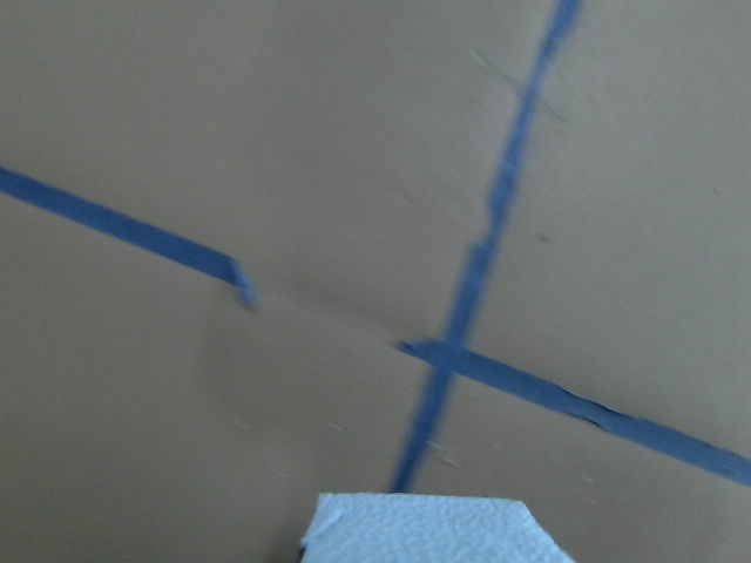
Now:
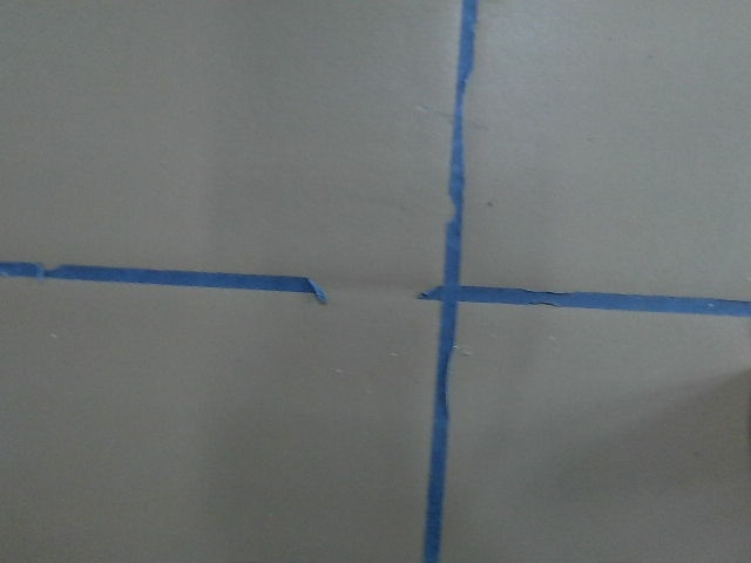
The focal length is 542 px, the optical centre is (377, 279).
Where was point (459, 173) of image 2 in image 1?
[511, 175]
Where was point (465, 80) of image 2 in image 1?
[556, 43]
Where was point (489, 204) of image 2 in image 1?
[544, 236]
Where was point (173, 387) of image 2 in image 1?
out of view
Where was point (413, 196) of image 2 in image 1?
[432, 189]
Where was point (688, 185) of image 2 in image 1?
out of view
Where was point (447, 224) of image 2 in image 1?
[471, 247]
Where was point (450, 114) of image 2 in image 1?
[520, 85]
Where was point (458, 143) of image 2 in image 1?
[521, 131]
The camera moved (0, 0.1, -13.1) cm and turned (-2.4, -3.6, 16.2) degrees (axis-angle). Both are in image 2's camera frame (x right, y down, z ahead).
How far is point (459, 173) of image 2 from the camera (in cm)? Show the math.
In image 1: (511, 175)
Lens distortion: small
With the camera's turn undone = (511, 175) rotated by (2.4, 3.6, -16.2) degrees = (510, 111)
Disparity in y = 111 - 173 = -62 px
Pixels from centre = 111 - 279 = -168 px
Depth = (focal length · move down - pixels from centre · move ahead) / disparity = (542 · 0.1 - (-168) · (-13.1)) / (-62) = (54.2 - 2200.8) / (-62) = -2146.6 / (-62) = 34.6 cm
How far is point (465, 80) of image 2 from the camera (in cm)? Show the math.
In image 1: (556, 43)
Lens distortion: small
With the camera's turn undone = (556, 43) rotated by (2.4, 3.6, -16.2) degrees = (518, -37)
Disparity in y = -37 - 80 = -117 px
Pixels from centre = -37 - 279 = -316 px
Depth = (focal length · move down - pixels from centre · move ahead) / disparity = (542 · 0.1 - (-316) · (-13.1)) / (-117) = (54.2 - 4139.6) / (-117) = -4085.4 / (-117) = 34.9 cm
